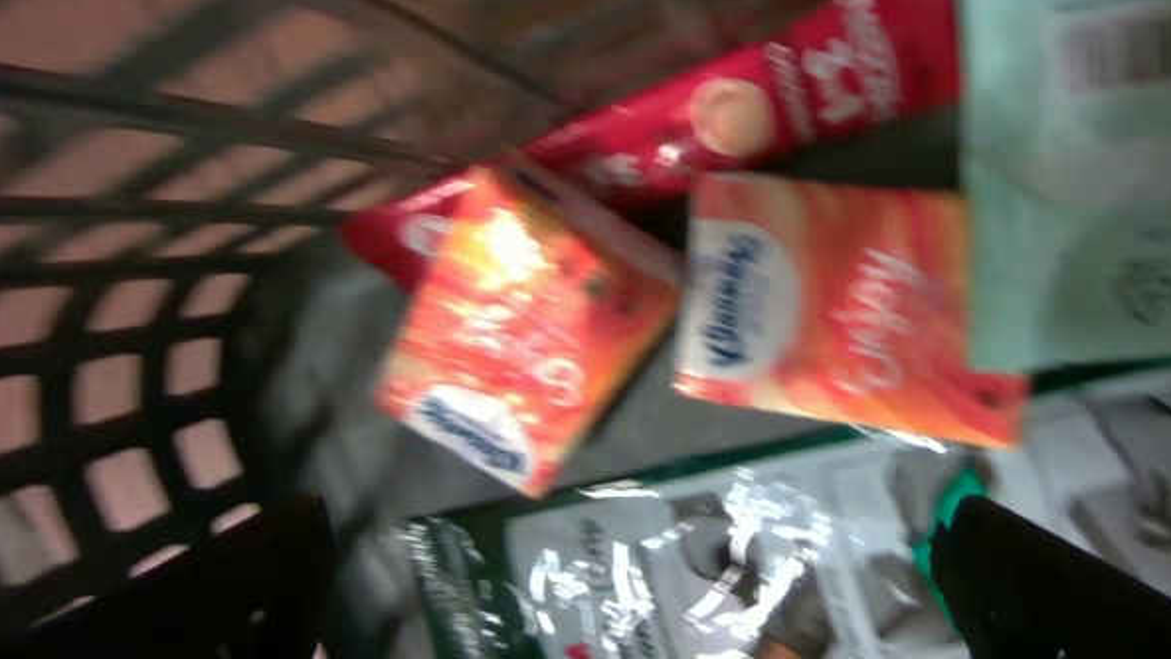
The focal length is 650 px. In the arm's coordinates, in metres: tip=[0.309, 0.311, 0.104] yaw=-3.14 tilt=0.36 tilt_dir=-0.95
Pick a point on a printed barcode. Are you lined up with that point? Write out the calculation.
Printed barcode: pixel (1148, 46)
Going straight down, the gripper lands at: (681, 407)
Gap right in the image ≈ 0.088 m
Gap up in the image ≈ 0.079 m
Image right, in the arm's axes = (cos(yaw), sin(yaw)) = (cos(-3.14), sin(-3.14)) = (-1.000, -0.002)
Image up, in the arm's axes = (-sin(yaw), cos(yaw)) = (0.002, -1.000)
Move = gap right × image right + gap up × image up = 0.088 × (-1.000, -0.002) + 0.079 × (0.002, -1.000) = (-0.088, -0.079) m
Target = tip + move = (0.309, 0.311) + (-0.088, -0.079) = (0.221, 0.232) m
Distance to move = √((-0.088)² + (-0.079)²) = 0.118 m
Lined up (within 0.02 m)? 0.118 ≥ 0.02, so no
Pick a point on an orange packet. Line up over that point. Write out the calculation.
Orange packet: pixel (821, 323)
Going straight down, the gripper lands at: (681, 407)
Gap right in the image ≈ 0.031 m
Gap up in the image ≈ 0.022 m
Image right, in the arm's axes = (cos(yaw), sin(yaw)) = (cos(-3.14), sin(-3.14)) = (-1.000, -0.002)
Image up, in the arm's axes = (-sin(yaw), cos(yaw)) = (0.002, -1.000)
Move = gap right × image right + gap up × image up = 0.031 × (-1.000, -0.002) + 0.022 × (0.002, -1.000) = (-0.031, -0.022) m
Target = tip + move = (0.309, 0.311) + (-0.031, -0.022) = (0.278, 0.289) m
Distance to move = √((-0.031)² + (-0.022)²) = 0.038 m
Lined up to begin with (within 0.02 m)? 0.038 ≥ 0.02, so no
